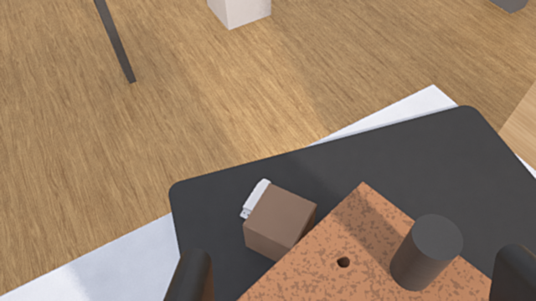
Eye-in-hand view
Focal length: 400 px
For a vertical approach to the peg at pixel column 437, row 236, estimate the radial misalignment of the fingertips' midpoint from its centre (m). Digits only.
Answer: 0.069
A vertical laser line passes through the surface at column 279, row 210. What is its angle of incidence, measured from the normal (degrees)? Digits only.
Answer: 0
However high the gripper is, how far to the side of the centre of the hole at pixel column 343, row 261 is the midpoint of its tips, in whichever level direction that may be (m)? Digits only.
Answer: 0.051
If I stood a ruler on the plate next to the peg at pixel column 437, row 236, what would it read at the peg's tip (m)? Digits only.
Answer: 0.044
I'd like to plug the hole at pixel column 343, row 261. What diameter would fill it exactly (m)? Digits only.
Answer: 0.007
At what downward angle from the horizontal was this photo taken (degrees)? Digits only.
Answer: 54
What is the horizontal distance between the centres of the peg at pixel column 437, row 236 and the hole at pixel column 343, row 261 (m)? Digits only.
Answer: 0.036
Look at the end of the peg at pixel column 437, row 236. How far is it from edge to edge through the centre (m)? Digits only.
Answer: 0.022
